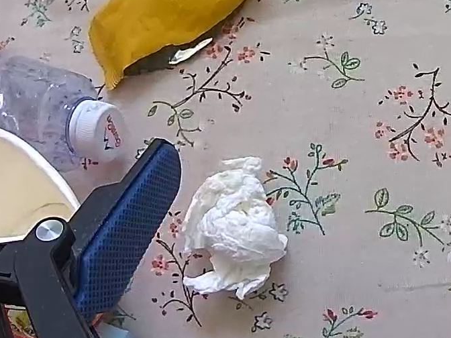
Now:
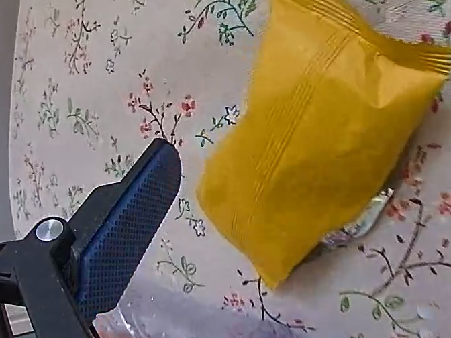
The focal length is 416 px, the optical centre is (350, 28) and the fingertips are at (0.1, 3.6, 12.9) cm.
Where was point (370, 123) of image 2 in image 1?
out of view
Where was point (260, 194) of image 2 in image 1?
[143, 4]
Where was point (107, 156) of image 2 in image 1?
out of view
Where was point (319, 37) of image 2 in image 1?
out of view
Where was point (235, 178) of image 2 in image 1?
out of view
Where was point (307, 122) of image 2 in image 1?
out of view
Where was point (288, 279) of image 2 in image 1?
[123, 83]
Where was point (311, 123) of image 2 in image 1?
out of view
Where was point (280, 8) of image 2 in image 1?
out of view
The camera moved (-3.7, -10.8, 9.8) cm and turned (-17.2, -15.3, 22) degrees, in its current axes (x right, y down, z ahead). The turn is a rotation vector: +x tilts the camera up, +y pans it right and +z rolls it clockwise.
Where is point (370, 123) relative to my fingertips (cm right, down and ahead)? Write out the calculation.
Same point in image 1: out of view, so can't triangulate
Estimated depth ~ 13.1 cm
Right of the camera = (x - centre x) * depth / focal length = (370 - 350) * 13.1 / 416 = 0.6 cm
Down from the camera = (y - centre y) * depth / focal length = (123 - 28) * 13.1 / 416 = 3.0 cm
Offset = (right, down, depth) - fingertips = (0.6, 3.0, 13.1) - (0.1, 3.6, 12.9) = (0.5, -0.6, 0.2) cm
Would closing now pinch that exact spot? yes
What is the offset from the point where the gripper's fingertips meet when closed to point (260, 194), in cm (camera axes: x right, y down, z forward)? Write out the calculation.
Same point in image 1: (143, 4)
Lens distortion: noticeable, but triangulation still works here
With the camera's turn undone = (143, 4) rotated by (17.2, 15.3, -22) degrees = (244, -60)
Disparity in y = -60 - 194 = -254 px
Pixels from centre = -60 - 28 = -88 px
Depth = (focal length * move down - pixels from centre * move ahead) / disparity = (416 * (-10.8) - (-88) * 9.8) / (-254) = (-4492.8 - (-862.4)) / (-254) = -3630.4 / (-254) = 14.3 cm
Right of the camera ~ -3.4 cm
Down from the camera ~ 6.2 cm
Offset = (right, down, depth) - fingertips = (-3.4, 6.2, 14.3) - (0.1, 3.6, 12.9) = (-3.5, 2.6, 1.4) cm
Would closing now pinch that exact spot? no
